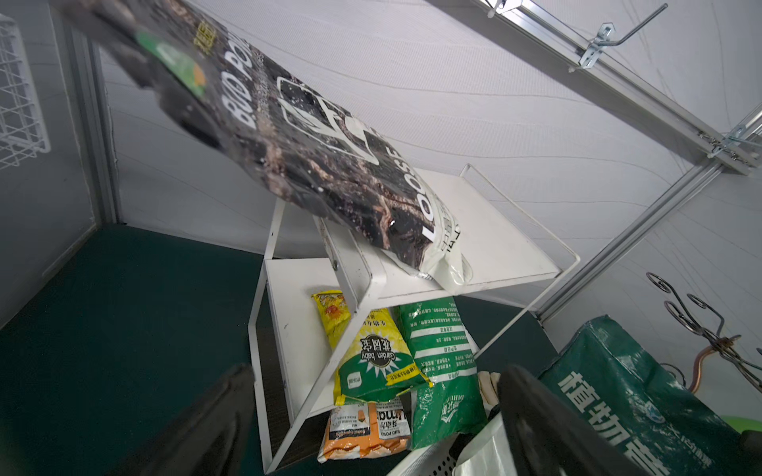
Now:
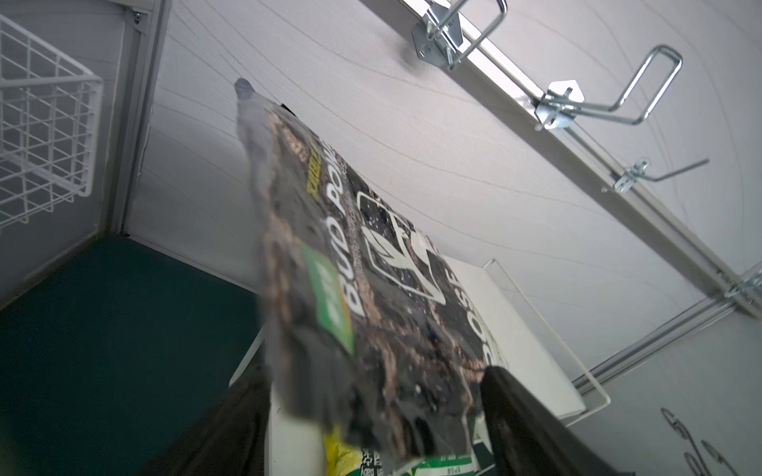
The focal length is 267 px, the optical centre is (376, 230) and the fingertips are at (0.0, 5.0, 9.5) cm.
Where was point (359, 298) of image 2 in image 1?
[253, 122]
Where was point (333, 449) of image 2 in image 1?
[329, 322]
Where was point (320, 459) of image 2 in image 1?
[322, 337]
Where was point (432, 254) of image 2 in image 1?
[371, 135]
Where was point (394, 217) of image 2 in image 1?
[323, 101]
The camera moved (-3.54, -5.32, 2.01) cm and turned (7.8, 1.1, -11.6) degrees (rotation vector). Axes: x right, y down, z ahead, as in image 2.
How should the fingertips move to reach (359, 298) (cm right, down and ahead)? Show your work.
Match in image 1: (253, 122)
Lens distortion: small
Corrected for the turn = (253, 122) rotated by (-7.8, -1.1, 11.6) degrees = (273, 140)
Shift in y = 140 - 298 = -158 px
Pixels from centre = 140 - 230 = -90 px
Depth = (focal length · move down - pixels from centre · move ahead) / shift = (267 · (-5.32) - (-90) · 2.01) / (-158) = (-1420.44 - (-180.9)) / (-158) = -1239.54 / (-158) = 7.8 cm
Right of the camera = (x - centre x) · depth / focal length = (359 - 376) · 7.8 / 267 = -0.5 cm
Down from the camera = (y - centre y) · depth / focal length = (298 - 230) · 7.8 / 267 = 2.0 cm
Offset = (right, down, depth) - fingertips = (-0.5, 2.0, 7.8) - (0.0, 5.0, 9.5) = (-0.5, -3.0, -1.7) cm
Between the fingers? no
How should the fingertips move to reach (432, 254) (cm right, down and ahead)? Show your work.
Match in image 1: (371, 135)
Lens distortion: small, but non-square pixels can throw off triangulation
Depth ≈ 17.3 cm
Right of the camera = (x - centre x) · depth / focal length = (432 - 376) · 17.3 / 267 = 3.6 cm
Down from the camera = (y - centre y) · depth / focal length = (254 - 230) · 17.3 / 267 = 1.6 cm
Offset = (right, down, depth) - fingertips = (3.6, 1.6, 17.3) - (0.0, 5.0, 9.5) = (3.6, -3.4, 7.8) cm
Between the fingers? no
